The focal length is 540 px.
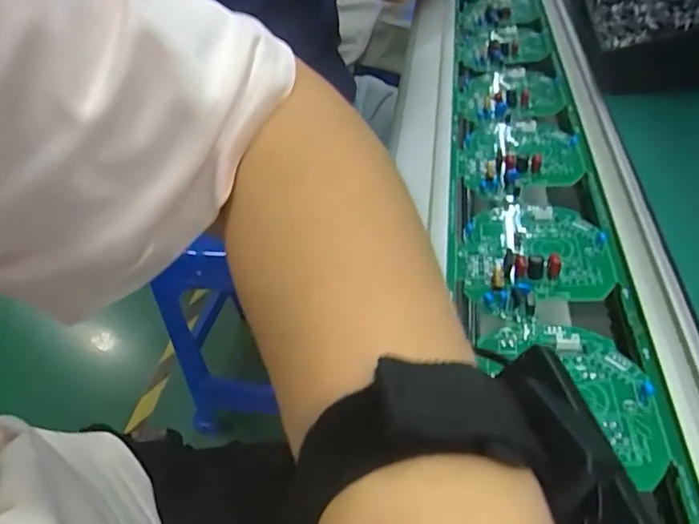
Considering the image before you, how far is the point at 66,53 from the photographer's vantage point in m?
0.146

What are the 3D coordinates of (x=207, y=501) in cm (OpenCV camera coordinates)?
(-10.4, 17.6, 39.8)

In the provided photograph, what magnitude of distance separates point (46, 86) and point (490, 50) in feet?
1.560

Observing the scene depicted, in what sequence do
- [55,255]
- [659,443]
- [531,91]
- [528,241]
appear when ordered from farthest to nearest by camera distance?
[531,91], [528,241], [659,443], [55,255]

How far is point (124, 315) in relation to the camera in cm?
116.8

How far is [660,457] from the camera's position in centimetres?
22.1

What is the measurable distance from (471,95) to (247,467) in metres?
0.359

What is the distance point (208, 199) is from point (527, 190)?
25.3 cm

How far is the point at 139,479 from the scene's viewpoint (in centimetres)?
38.5

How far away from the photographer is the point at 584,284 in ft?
0.975

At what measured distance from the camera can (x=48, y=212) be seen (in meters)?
0.172

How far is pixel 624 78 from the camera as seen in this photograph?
40.8cm

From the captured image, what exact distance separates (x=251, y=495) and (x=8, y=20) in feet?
1.137

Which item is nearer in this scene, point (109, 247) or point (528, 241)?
point (109, 247)

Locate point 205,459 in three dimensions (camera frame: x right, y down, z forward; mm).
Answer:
(-108, 148, 407)

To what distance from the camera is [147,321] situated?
1.160 metres

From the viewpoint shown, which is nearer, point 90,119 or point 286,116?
point 90,119

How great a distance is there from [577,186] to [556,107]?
0.263 feet

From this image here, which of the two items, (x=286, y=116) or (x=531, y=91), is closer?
(x=286, y=116)

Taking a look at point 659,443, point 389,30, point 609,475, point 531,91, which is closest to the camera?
point 609,475

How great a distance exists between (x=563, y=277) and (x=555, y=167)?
0.377 ft

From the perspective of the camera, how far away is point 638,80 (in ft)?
1.328

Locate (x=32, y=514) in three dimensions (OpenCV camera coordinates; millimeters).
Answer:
(-137, 110, 235)
